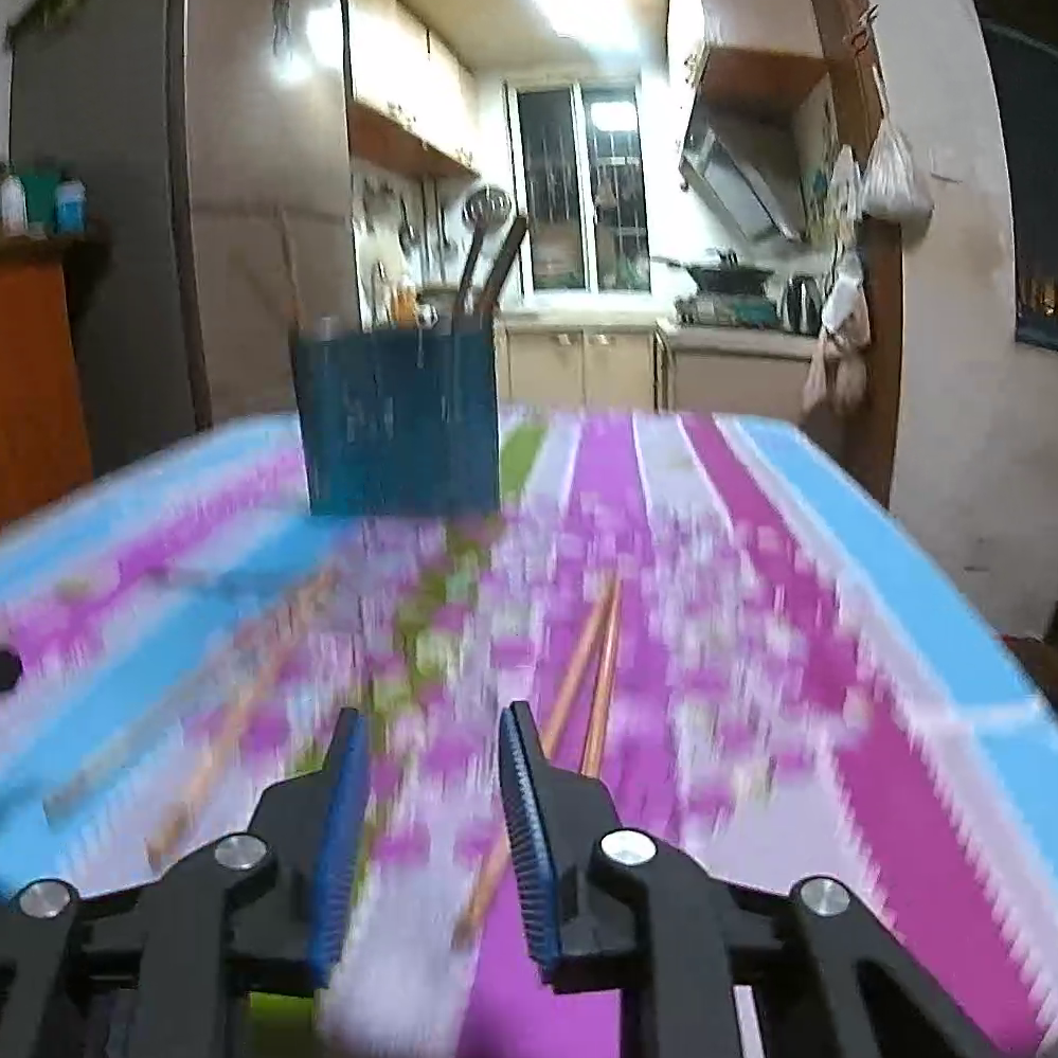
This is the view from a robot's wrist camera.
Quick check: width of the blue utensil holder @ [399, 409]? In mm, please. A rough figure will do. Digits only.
140
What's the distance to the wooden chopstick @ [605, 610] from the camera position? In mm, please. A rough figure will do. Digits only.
326
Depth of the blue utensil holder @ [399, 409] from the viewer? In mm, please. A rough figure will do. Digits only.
430
